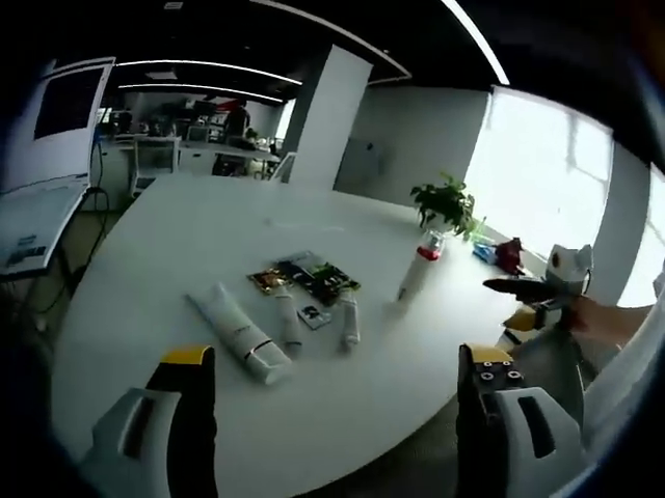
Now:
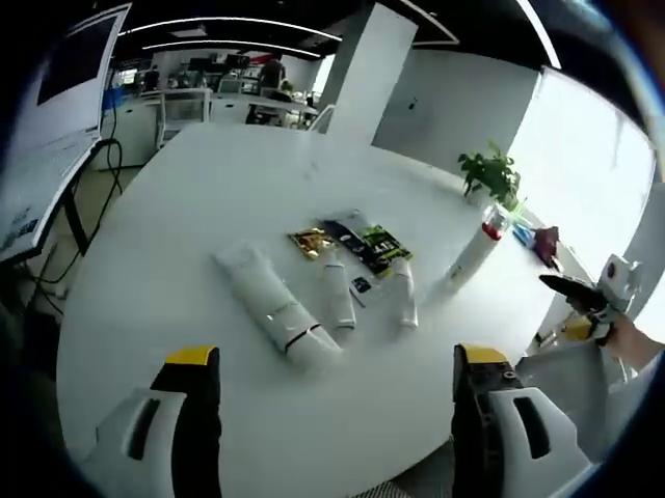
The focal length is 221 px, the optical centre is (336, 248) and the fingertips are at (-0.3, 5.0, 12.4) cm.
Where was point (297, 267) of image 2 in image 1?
[256, 301]
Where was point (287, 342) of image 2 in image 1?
[246, 355]
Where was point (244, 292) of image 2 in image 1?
[212, 320]
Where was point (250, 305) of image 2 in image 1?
[218, 330]
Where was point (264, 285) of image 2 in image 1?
[228, 313]
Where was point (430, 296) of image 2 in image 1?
[377, 317]
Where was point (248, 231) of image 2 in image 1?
[215, 273]
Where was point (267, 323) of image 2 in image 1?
[231, 343]
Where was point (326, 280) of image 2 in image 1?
[278, 309]
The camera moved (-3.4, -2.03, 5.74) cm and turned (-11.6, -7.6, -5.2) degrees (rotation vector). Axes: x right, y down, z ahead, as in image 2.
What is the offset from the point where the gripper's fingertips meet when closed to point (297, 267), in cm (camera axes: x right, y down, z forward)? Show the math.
Match in image 1: (256, 301)
Lens distortion: too large to triangulate
Estimated depth ≈ 28.9 cm
Right of the camera = (x − centre x) × depth ÷ focal length = (297 − 336) × 28.9 ÷ 221 = -5.1 cm
Down from the camera = (y − centre y) × depth ÷ focal length = (267 − 248) × 28.9 ÷ 221 = 2.5 cm
From the fingertips = (right, down, depth) − fingertips = (-5.1, 2.5, 28.9) − (-0.3, 5.0, 12.4) = (-4.8, -2.5, 16.5) cm
Between the fingers? no
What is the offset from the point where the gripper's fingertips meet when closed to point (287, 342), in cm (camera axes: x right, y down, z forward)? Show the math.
Match in image 1: (246, 355)
Lens distortion: too large to triangulate
Estimated depth ≈ 17.9 cm
Right of the camera ≈ -4.4 cm
Down from the camera ≈ 8.3 cm
From the fingertips = (right, down, depth) − fingertips = (-4.4, 8.3, 17.9) − (-0.3, 5.0, 12.4) = (-4.1, 3.3, 5.5) cm
Between the fingers? no
